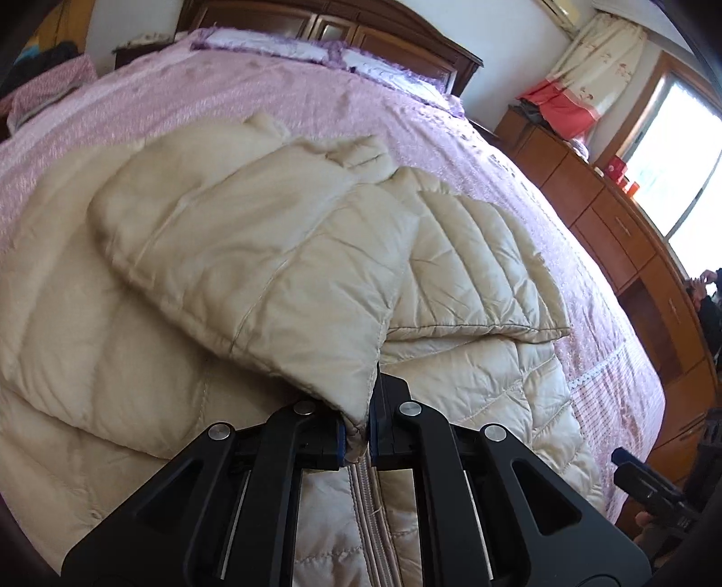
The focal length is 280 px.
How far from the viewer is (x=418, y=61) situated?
50.41 inches

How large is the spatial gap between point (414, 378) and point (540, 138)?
2100 mm

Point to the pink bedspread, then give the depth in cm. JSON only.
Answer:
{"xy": [315, 104], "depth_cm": 45.7}

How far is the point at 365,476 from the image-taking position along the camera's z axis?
0.344 feet

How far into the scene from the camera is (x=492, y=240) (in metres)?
0.225

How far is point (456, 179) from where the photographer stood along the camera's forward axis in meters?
0.434

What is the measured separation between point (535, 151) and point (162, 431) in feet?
7.137

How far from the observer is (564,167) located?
1.261m

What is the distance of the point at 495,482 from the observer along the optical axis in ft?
0.150

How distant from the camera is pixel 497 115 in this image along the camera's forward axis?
170.5 centimetres

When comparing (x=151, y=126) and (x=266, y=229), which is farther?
(x=151, y=126)

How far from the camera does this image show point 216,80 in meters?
0.428

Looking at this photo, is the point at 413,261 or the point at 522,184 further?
the point at 522,184

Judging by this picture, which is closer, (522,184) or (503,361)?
(503,361)

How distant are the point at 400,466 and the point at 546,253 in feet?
1.591

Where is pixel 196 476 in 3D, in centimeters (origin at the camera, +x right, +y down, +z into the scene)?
(-4.1, 4.7, 4.8)

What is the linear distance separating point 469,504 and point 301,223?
103 mm

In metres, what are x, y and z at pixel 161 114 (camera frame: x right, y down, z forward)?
(-0.288, -0.255, 0.263)
